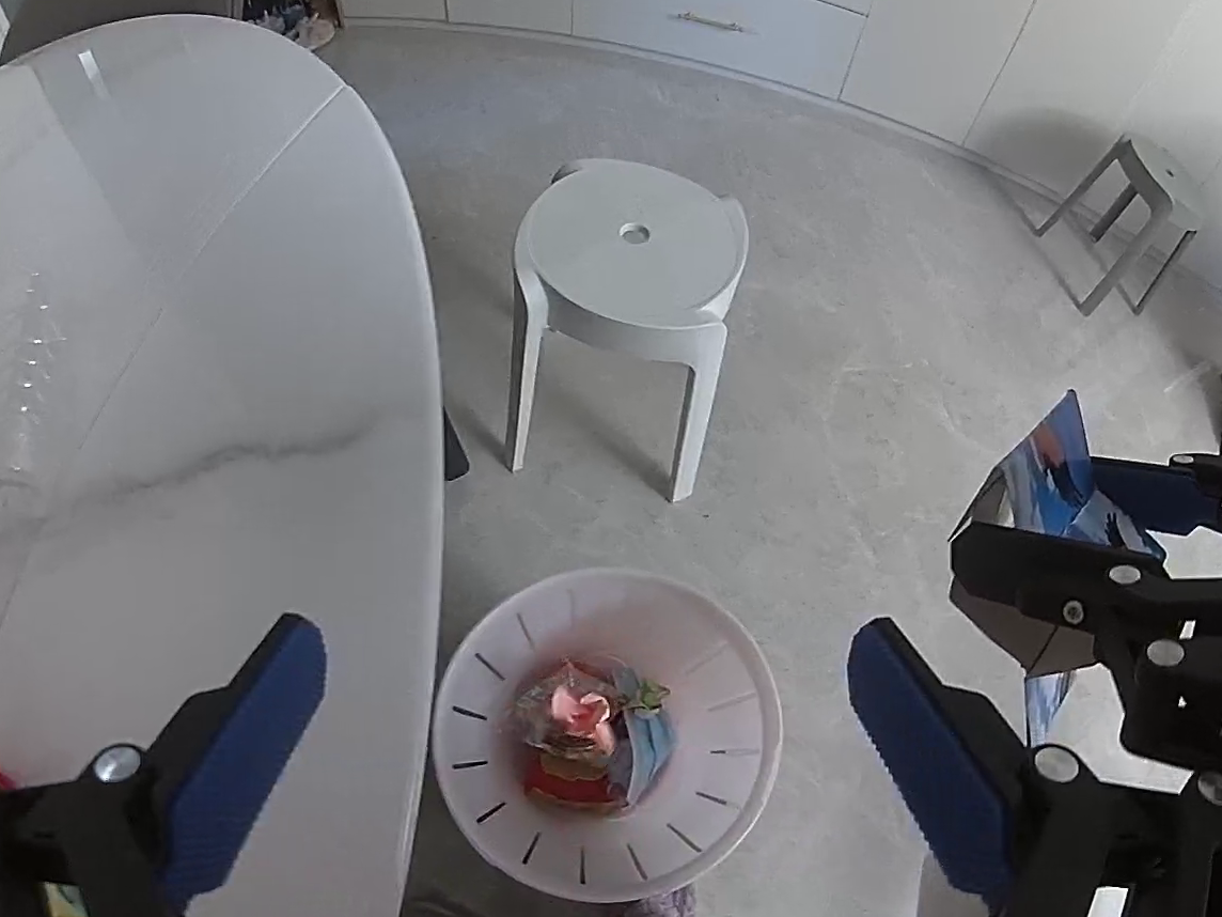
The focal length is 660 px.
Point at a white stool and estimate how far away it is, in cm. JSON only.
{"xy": [628, 268], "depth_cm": 73.5}
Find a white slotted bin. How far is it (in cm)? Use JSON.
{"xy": [479, 782], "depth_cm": 47.8}
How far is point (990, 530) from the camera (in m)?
0.124
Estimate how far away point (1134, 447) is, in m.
1.171
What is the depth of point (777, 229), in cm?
137.2
